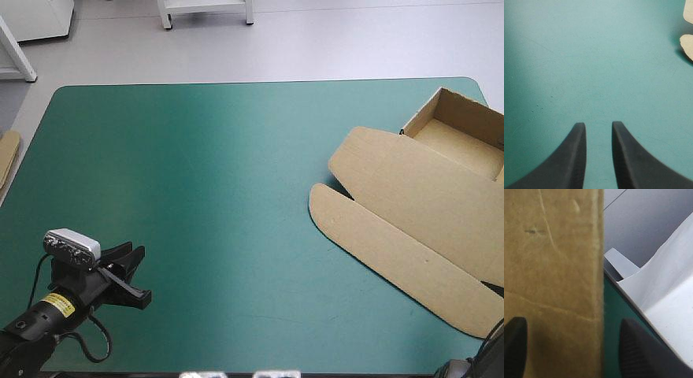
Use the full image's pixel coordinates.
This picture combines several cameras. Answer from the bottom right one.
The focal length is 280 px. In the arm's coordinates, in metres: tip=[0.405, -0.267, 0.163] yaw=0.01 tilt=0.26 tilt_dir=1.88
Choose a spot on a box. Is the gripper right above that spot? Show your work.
Box: pixel (542, 245)
Going straight down, the gripper lands at: (572, 337)
Offset right in the image ≈ -0.015 m
Offset up in the image ≈ 0.041 m
Image right, in the arm's axes = (cos(yaw), sin(yaw)) = (cos(0.01), sin(0.01)) = (1.000, 0.010)
Image up, in the arm's axes = (-sin(yaw), cos(yaw)) = (-0.010, 1.000)
Move = offset right * image right + offset up * image up = -0.015 * (1.000, 0.010) + 0.041 * (-0.010, 1.000) = (-0.015, 0.041) m
Goal = tip + move = (0.405, -0.267) + (-0.015, 0.041) = (0.390, -0.226) m
Distance to move = sqrt((-0.015)^2 + 0.041^2) = 0.044 m
Lined up (within 0.02 m)? 0.044 >= 0.02, so no
